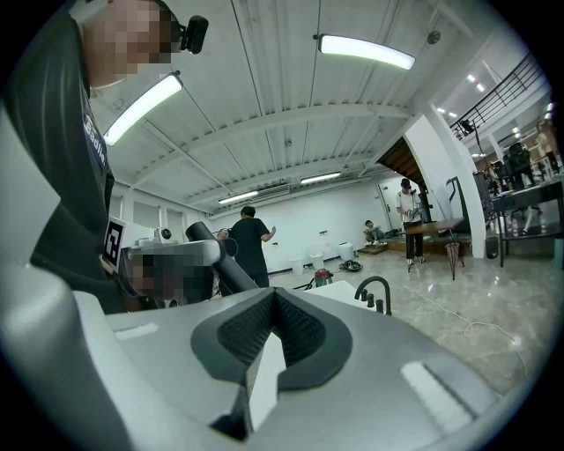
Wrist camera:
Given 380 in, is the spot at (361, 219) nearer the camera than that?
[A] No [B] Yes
B
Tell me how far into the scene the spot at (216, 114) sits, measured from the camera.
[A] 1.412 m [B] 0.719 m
A
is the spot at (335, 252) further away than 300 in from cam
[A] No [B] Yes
A
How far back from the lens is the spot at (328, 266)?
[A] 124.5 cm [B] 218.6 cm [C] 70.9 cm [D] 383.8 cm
D
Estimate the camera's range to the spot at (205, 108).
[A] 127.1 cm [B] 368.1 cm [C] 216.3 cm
A
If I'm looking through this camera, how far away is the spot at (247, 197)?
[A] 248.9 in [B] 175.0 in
B
